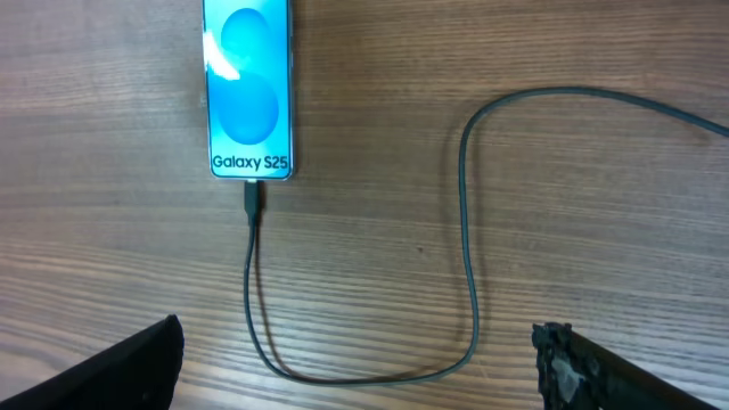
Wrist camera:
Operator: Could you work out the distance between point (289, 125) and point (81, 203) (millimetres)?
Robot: 219 mm.
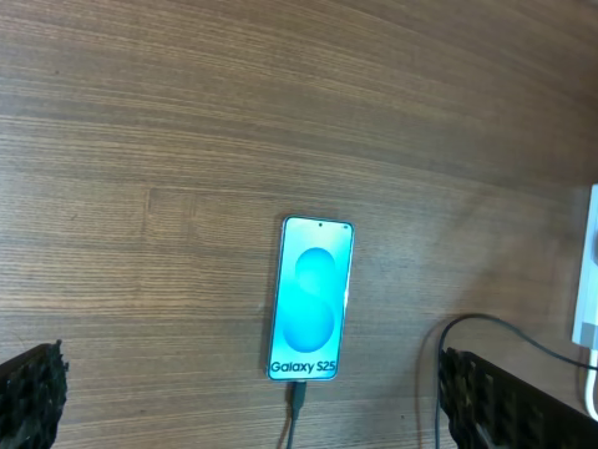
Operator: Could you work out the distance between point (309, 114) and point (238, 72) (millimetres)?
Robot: 73 mm.
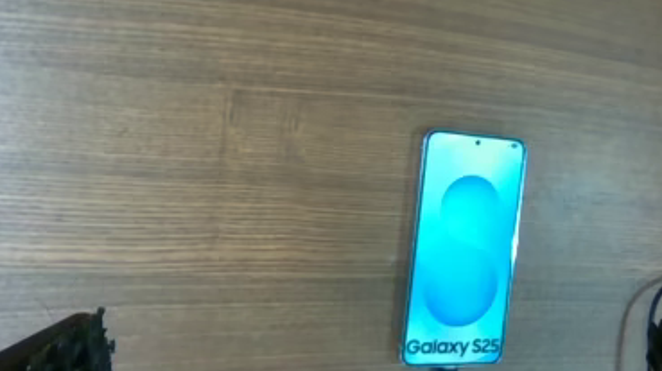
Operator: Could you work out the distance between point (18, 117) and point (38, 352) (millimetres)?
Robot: 252 mm.
